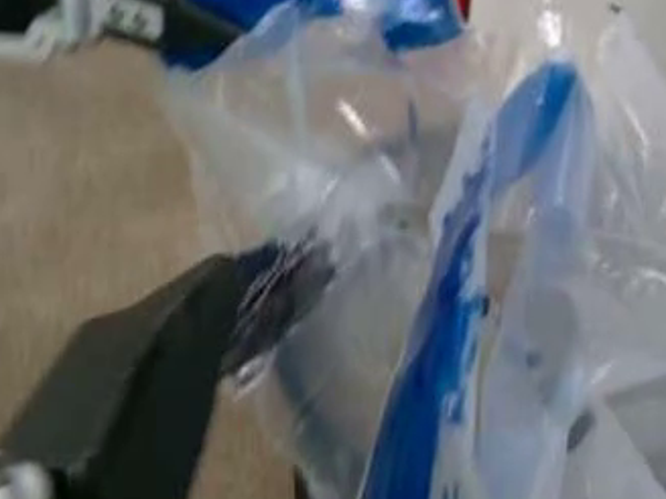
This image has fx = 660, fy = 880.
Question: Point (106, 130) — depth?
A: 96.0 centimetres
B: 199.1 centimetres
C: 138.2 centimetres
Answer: A: 96.0 centimetres

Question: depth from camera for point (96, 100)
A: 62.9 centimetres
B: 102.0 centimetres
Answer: B: 102.0 centimetres

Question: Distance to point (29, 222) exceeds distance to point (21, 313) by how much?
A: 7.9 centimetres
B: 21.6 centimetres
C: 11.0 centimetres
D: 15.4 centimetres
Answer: C: 11.0 centimetres

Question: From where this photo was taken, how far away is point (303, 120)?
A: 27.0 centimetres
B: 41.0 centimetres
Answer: A: 27.0 centimetres

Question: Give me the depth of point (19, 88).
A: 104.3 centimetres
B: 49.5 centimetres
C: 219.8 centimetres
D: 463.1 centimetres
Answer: A: 104.3 centimetres

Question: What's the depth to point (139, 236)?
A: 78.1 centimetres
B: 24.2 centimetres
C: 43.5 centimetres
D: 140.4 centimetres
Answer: A: 78.1 centimetres

